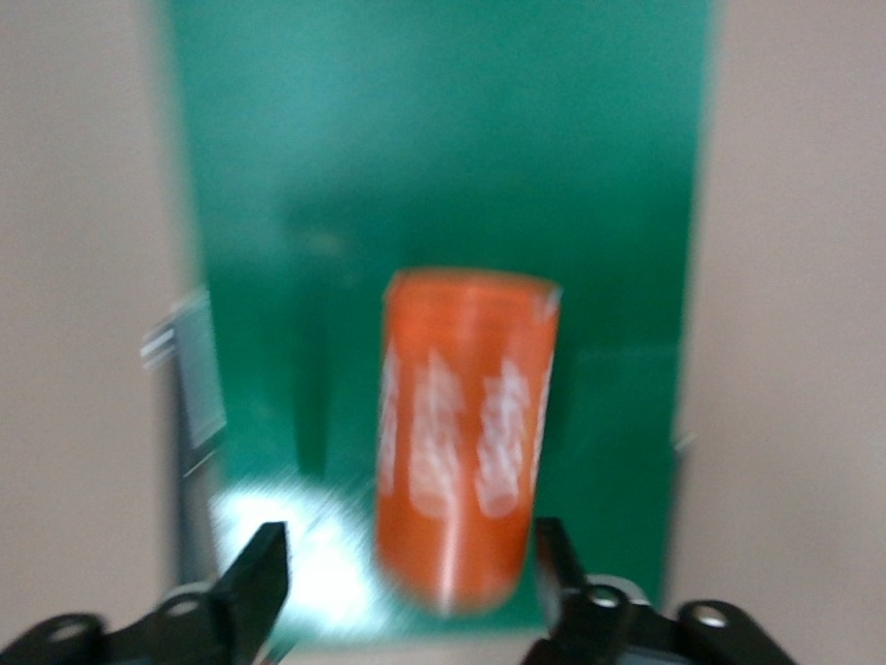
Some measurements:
Work out how far left or right the orange cylinder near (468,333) is from the claw. Use a full sentence.
The lateral shift required before the jaws line up with the orange cylinder is 1.5 cm to the right.
In camera terms, does the TCP go up or down to point at the orange cylinder? Use a full sentence.
In this camera frame, the fingers aim at the orange cylinder once they move up.
